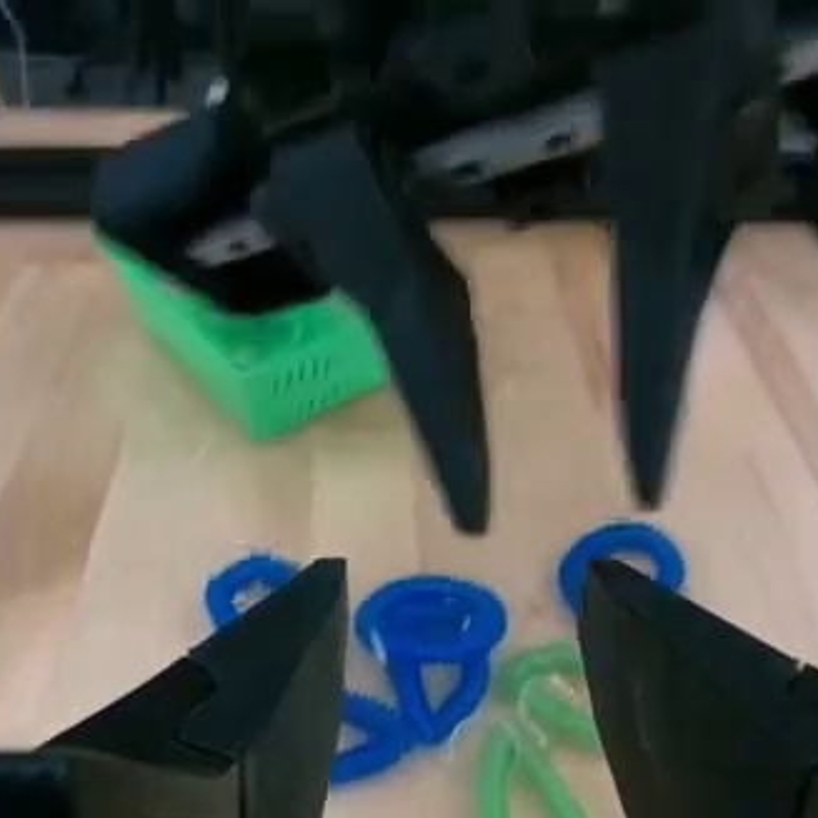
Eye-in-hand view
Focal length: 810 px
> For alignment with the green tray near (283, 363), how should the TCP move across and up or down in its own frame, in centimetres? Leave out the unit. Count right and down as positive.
-5.1, 2.6
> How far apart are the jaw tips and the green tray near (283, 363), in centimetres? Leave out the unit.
25.4
